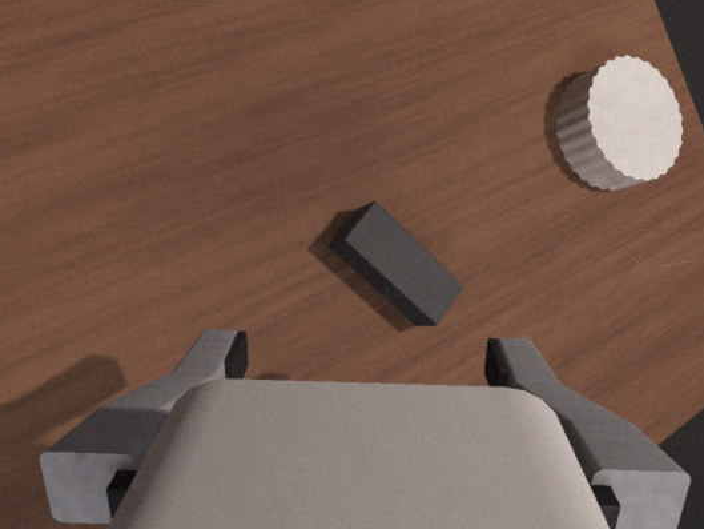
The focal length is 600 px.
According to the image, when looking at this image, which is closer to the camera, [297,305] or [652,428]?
[297,305]

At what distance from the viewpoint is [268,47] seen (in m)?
0.232

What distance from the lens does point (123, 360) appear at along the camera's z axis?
0.201 m

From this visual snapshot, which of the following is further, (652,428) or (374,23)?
(652,428)

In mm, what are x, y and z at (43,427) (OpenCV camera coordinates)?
(-98, 52, 191)

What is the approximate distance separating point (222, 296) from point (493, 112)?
146 millimetres

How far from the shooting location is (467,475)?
0.072m

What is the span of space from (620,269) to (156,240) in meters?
0.214

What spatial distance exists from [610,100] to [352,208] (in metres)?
0.131

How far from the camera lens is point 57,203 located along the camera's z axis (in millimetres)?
199

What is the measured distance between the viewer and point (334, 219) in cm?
23.5

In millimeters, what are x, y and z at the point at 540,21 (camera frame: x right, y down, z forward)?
(90, -116, 285)

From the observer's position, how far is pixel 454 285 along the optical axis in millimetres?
232

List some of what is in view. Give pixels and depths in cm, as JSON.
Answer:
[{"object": "block", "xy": [397, 265], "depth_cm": 22.3}, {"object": "cap", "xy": [619, 124], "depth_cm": 26.9}]

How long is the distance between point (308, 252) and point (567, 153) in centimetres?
13.7

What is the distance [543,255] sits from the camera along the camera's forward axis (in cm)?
27.2

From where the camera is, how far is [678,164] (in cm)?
31.0
